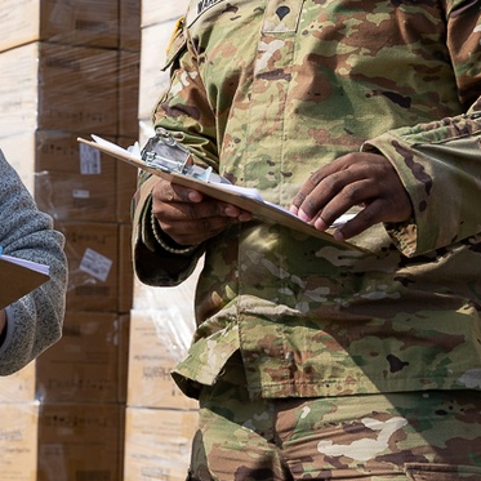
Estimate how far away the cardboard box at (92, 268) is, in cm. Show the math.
Opposite edges: (96, 222), (96, 312)
True size ≈ 34.6 cm
Apparent size = 312 - 222 = 90 px
Focal length ≈ 1420 px
Depth = focal length · true size / apparent size = 1420 · 34.6 / 90 = 545.9 cm
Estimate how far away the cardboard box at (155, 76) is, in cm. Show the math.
Opposite edges: (160, 23), (145, 122)
True size ≈ 34.1 cm
Apparent size = √((160 - 145)² + (122 - 23)²) = 100 px
Depth = focal length · true size / apparent size = 1420 · 34.1 / 100 = 484.2 cm
